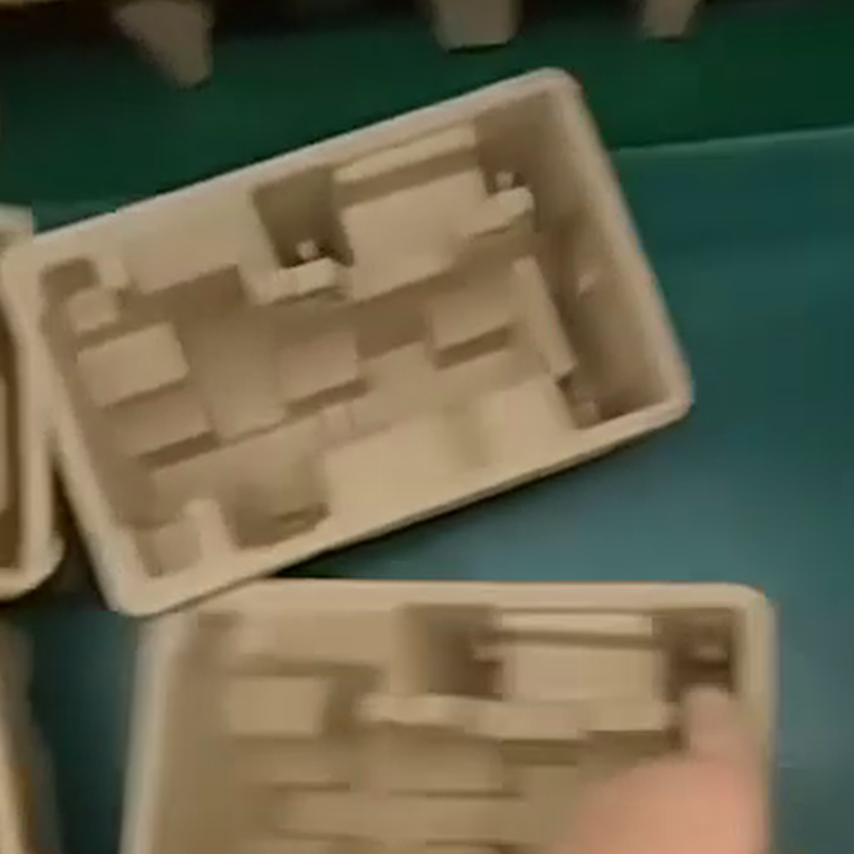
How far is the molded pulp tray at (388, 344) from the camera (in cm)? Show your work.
Edge pixels: (51, 438), (640, 242)
True size ≈ 25.4 cm
Size in pixels = √((640 - 51)² + (438 - 242)²) = 621 px
Focal length ≈ 1440 px
Depth = focal length · true size / size in pixels = 1440 · 25.4 / 621 = 58.9 cm
